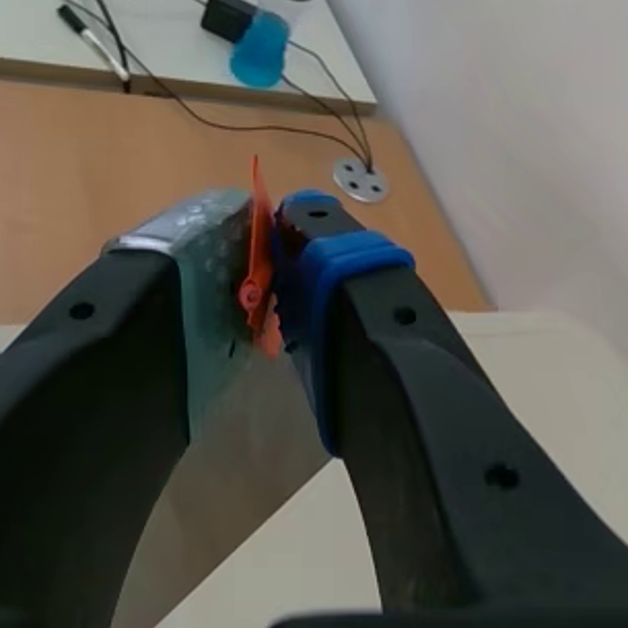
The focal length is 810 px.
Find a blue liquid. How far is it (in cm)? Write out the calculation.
Position in the image: (258, 56)
Opposite edges: (249, 86), (273, 15)
Span in pixels = √((273 - 249)² + (86 - 15)²) = 75 px
Actual span ≈ 9.2 cm
Distance from the camera = focal length · actual span / span in pixels = 810 · 9.2 / 75 = 99.4 cm
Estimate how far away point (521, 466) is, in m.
0.067
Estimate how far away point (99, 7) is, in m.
0.987
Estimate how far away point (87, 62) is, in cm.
91.0
